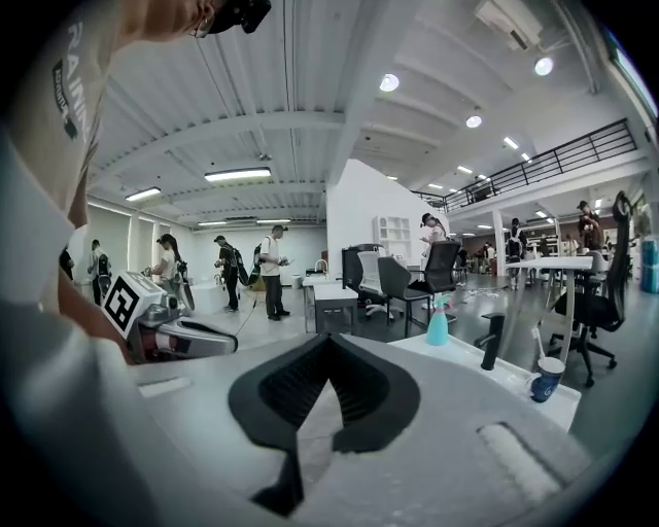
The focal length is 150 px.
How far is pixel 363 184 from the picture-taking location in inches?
145.25

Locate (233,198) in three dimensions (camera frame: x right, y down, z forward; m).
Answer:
(-2.546, -1.626, 3.571)

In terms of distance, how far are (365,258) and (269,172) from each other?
77.08 inches

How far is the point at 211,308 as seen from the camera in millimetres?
2849

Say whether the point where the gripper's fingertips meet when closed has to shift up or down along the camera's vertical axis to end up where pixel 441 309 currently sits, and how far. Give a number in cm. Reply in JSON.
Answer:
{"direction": "down", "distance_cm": 13.6}

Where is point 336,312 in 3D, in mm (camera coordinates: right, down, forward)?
(81, 671, 1917)

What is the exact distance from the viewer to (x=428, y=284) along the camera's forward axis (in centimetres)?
153.3

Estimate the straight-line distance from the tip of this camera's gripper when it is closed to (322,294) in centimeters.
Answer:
140.9

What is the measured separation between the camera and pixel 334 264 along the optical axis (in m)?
2.936

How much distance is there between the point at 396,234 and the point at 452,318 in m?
2.658

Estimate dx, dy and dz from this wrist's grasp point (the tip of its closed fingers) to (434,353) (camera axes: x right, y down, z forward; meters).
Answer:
(0.374, 0.278, 0.333)

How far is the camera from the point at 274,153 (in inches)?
84.83

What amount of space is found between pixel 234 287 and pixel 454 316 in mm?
4152

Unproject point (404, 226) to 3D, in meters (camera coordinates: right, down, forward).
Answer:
(1.957, -0.863, 3.829)

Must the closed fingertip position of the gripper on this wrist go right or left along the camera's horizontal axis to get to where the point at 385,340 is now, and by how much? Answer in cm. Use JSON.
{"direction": "right", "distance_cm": 54.7}

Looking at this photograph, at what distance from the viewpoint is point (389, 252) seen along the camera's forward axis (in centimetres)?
377.4

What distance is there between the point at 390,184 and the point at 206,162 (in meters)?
4.271

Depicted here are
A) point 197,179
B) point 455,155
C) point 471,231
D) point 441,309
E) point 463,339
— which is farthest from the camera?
point 471,231

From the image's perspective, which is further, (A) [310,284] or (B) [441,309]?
(A) [310,284]

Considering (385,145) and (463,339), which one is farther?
(385,145)

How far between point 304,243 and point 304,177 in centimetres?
253.1

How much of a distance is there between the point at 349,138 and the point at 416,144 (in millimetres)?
6141

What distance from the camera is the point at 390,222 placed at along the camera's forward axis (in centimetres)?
377.3

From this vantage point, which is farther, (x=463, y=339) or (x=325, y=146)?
(x=325, y=146)

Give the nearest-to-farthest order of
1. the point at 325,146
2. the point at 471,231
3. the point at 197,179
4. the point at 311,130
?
the point at 311,130, the point at 325,146, the point at 197,179, the point at 471,231

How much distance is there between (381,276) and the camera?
160.0 centimetres

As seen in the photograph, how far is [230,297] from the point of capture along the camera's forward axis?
10.254 feet
